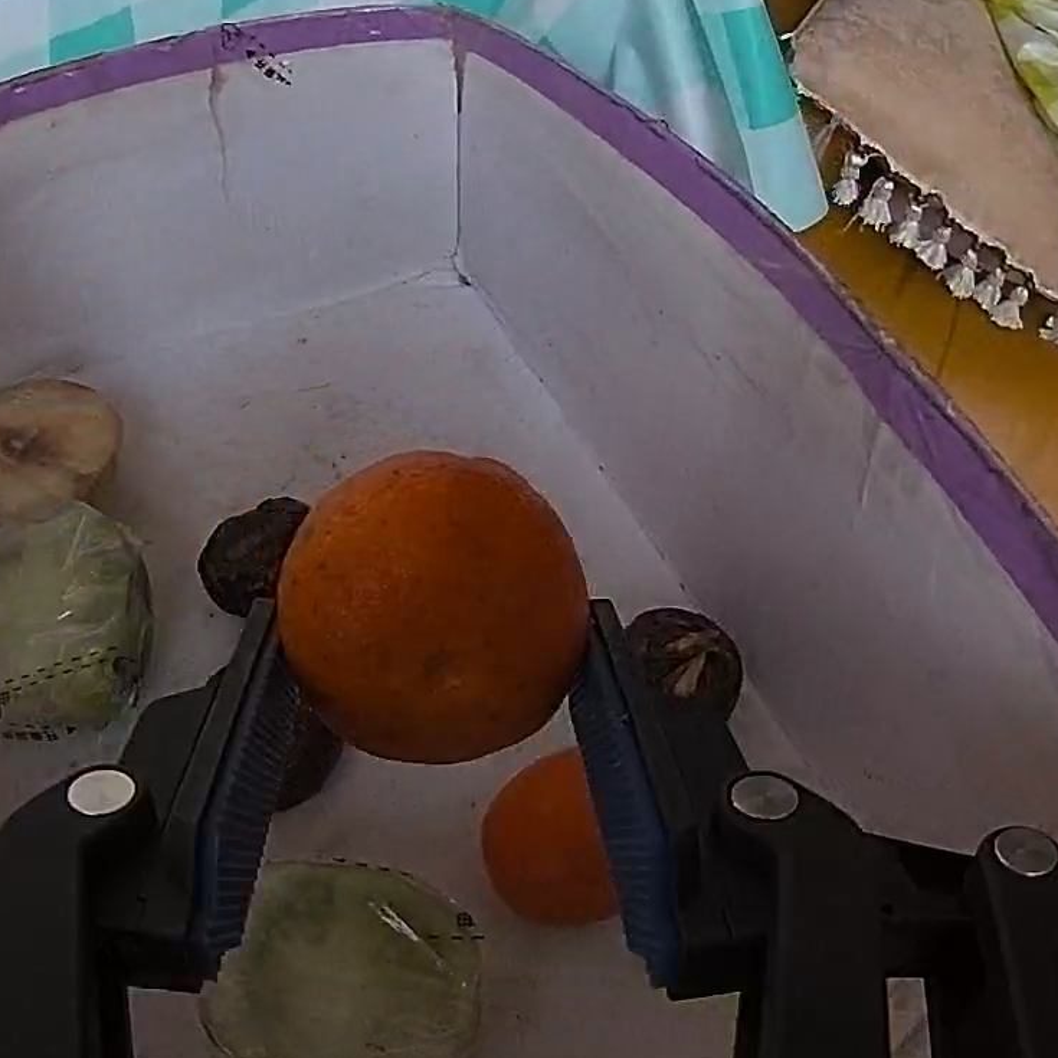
> Is the width of the large orange at (x=428, y=582) under 7 cm? Answer in JSON.
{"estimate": true}
> Does the large orange at (x=428, y=582) lie closer to the camera than the dark fruit at (x=245, y=556), or farther from it? Answer in JSON.
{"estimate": "closer"}
> Which direction, right or left, would a robot push the dark fruit at (x=245, y=556) to get it to the large orange at (x=428, y=582)? Answer in JSON.
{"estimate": "right"}
